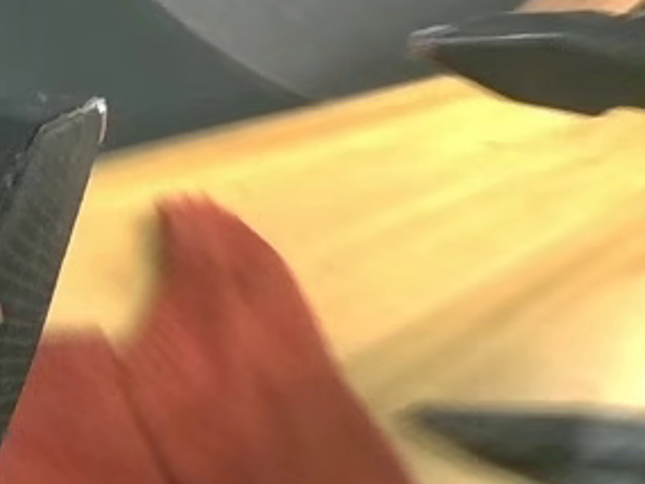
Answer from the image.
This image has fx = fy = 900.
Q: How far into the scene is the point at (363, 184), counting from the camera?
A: 0.400 m
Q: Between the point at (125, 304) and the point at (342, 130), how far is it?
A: 0.140 m
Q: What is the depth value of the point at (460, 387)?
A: 0.359 m
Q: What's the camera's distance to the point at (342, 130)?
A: 0.414 m
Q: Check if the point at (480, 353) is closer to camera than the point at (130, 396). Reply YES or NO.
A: NO
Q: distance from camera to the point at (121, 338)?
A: 0.316 m
